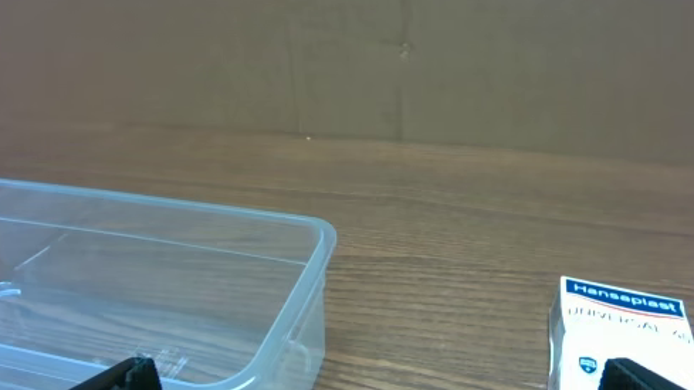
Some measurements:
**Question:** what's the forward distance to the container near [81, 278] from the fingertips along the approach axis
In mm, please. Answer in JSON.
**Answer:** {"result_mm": 234}

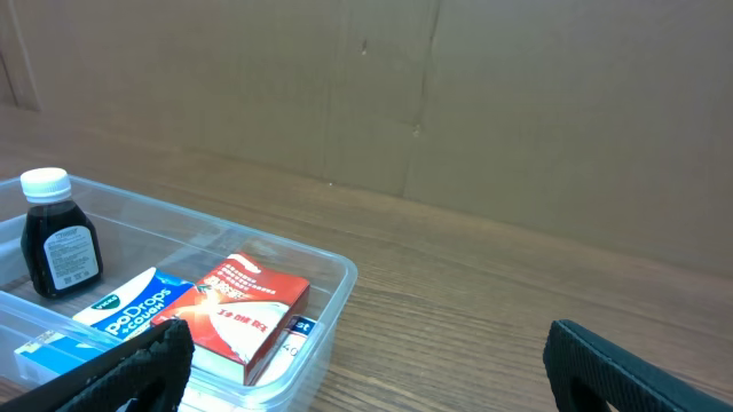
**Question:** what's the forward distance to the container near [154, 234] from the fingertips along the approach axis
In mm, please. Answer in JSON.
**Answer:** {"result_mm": 223}

